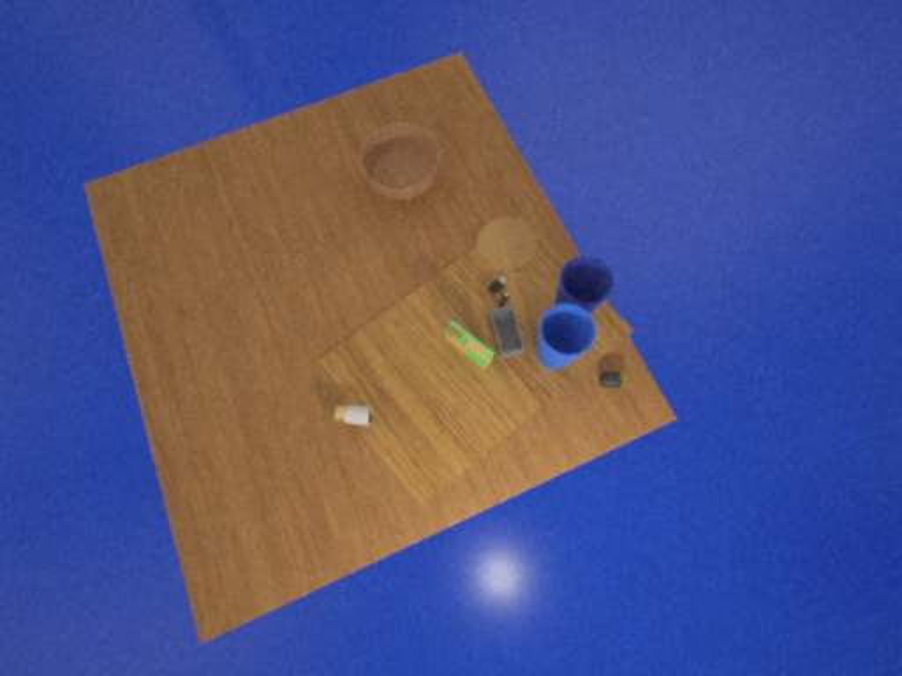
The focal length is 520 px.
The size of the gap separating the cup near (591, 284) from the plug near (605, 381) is 89 millimetres.
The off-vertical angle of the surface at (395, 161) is 89 degrees.
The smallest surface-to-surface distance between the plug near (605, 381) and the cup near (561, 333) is 49 millimetres.
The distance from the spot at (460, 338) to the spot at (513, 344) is 95 millimetres.
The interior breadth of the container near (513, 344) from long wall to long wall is 32 millimetres.
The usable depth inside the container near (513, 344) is 24 millimetres.
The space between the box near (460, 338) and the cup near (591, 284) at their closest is 125 millimetres.
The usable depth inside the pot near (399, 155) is 48 millimetres.
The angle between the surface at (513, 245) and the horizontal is 0 degrees.
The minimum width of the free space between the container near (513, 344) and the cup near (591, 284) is 67 millimetres.
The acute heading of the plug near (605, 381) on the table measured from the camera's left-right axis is 1 degree.
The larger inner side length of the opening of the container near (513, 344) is 67 millimetres.
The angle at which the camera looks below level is 71 degrees.
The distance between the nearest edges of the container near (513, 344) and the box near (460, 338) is 13 millimetres.
